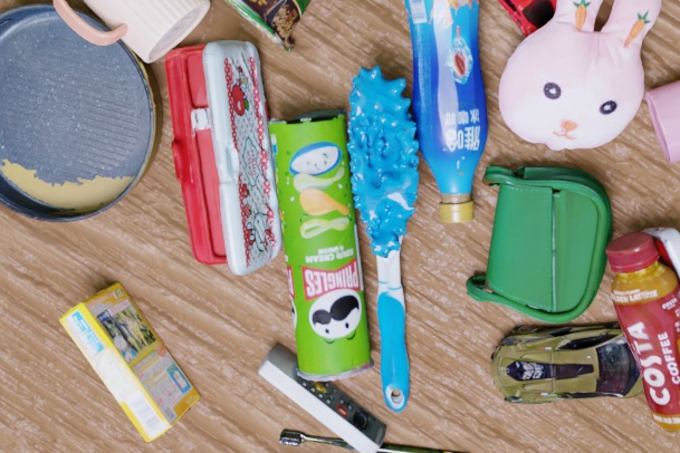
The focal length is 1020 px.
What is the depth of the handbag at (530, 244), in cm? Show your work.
Edges: (538, 165), (539, 320)
Real span parallel to the image plane ≈ 13.6 cm
Span in the image = √((539 - 538)² + (320 - 165)²) = 155 px
Depth = focal length · real span / span in the image = 1020 · 13.6 / 155 = 89.5 cm
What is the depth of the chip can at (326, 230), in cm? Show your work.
Edges: (305, 114), (336, 379)
Real span parallel to the image plane ≈ 24.0 cm
Span in the image = √((336 - 305)² + (379 - 114)²) = 267 px
Depth = focal length · real span / span in the image = 1020 · 24.0 / 267 = 91.7 cm
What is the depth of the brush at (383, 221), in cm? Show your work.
Edges: (385, 79), (385, 404)
Real span parallel to the image plane ≈ 28.9 cm
Span in the image = 404 - 79 = 325 px
Depth = focal length · real span / span in the image = 1020 · 28.9 / 325 = 90.7 cm
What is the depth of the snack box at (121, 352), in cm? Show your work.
Edges: (86, 300), (175, 422)
Real span parallel to the image plane ≈ 14.1 cm
Span in the image = √((175 - 86)² + (422 - 300)²) = 151 px
Depth = focal length · real span / span in the image = 1020 · 14.1 / 151 = 95.2 cm
